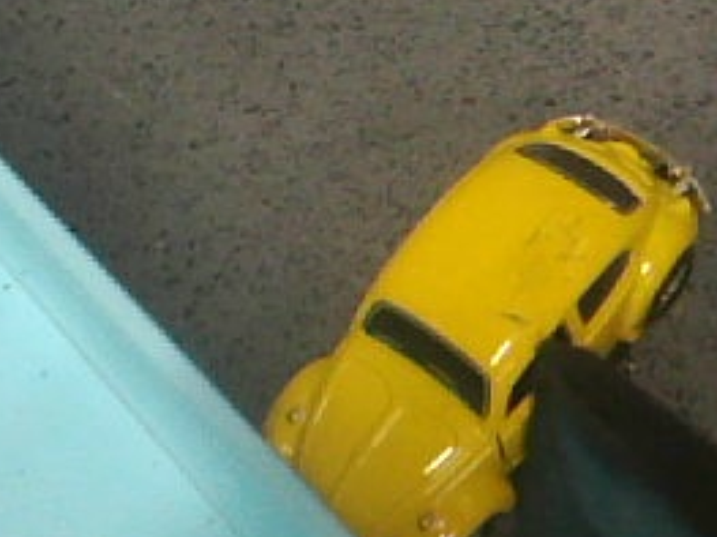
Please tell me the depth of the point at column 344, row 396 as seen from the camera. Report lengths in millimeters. ~256 mm
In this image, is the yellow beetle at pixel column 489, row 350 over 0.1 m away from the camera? yes
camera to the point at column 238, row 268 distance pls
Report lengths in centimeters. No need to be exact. ~32 cm
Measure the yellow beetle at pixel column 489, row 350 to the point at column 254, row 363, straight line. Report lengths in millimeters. ~71 mm
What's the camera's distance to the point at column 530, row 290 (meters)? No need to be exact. ~0.26 m
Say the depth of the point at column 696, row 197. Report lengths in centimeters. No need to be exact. ~29 cm
